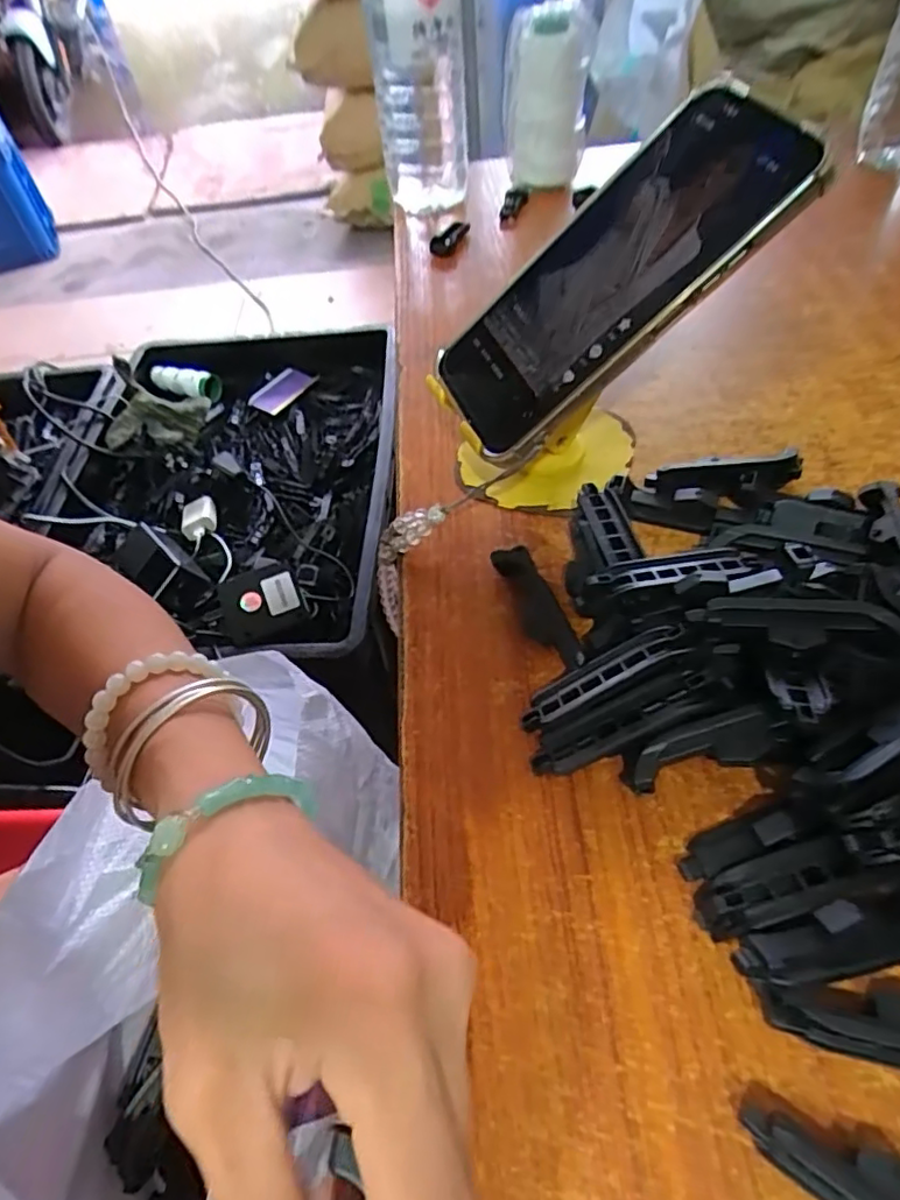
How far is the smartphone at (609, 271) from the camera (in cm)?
28.3
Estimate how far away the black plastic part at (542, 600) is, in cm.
28.7
